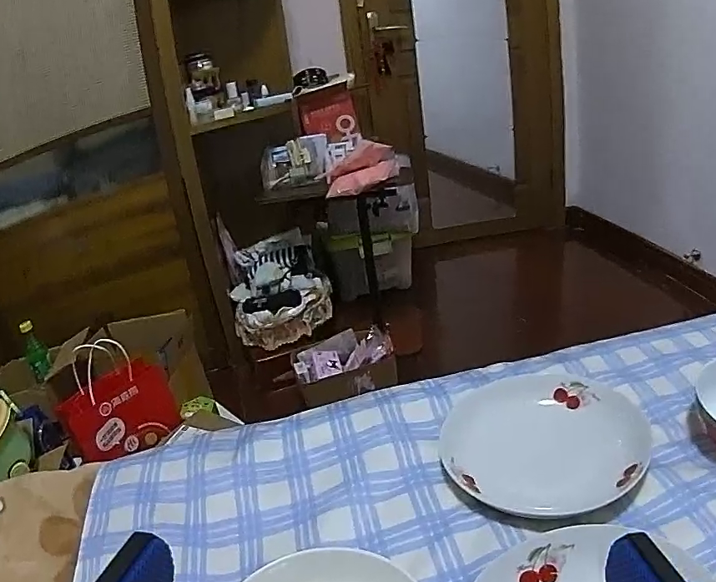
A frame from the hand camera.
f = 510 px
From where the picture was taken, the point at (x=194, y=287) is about 1.38 m away.
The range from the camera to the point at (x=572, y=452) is 0.41 m.
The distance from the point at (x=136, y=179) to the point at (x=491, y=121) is 1.43 m.
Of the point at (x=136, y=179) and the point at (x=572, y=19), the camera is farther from the point at (x=572, y=19).
